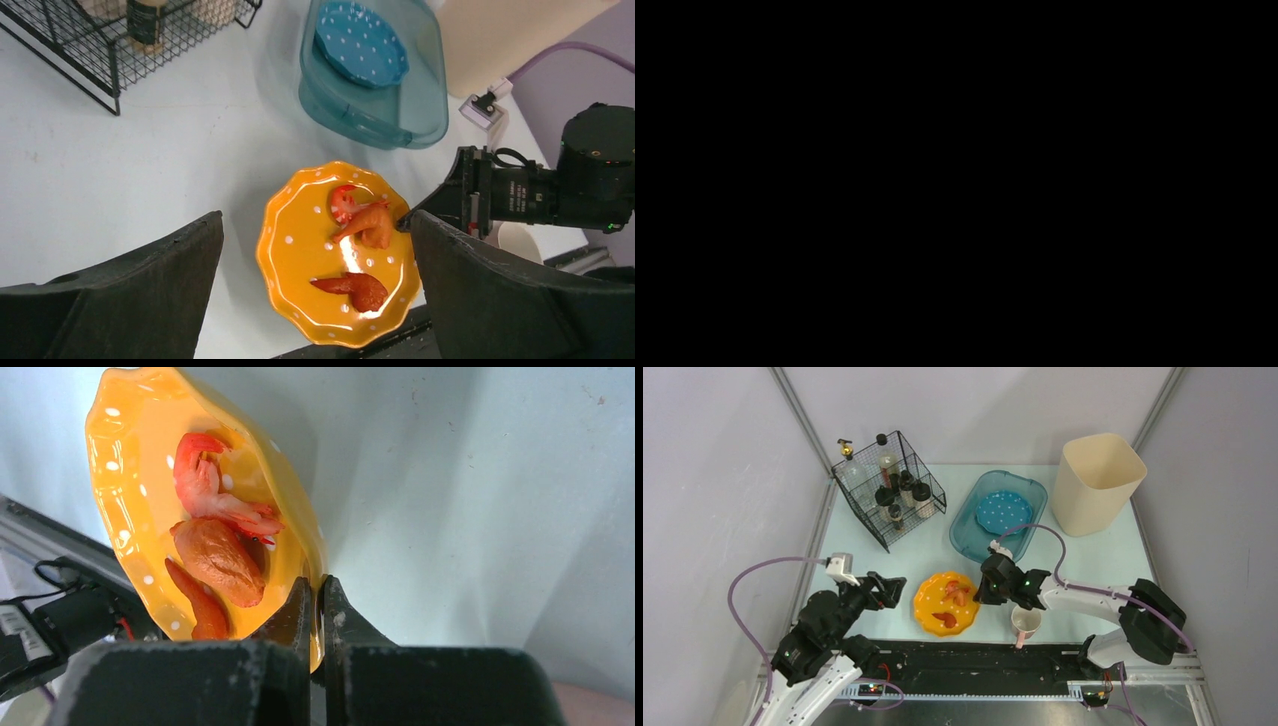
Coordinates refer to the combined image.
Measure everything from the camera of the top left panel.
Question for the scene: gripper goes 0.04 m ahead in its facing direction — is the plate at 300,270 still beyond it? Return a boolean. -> True
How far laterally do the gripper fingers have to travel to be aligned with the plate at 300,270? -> Left by 1.9 cm.
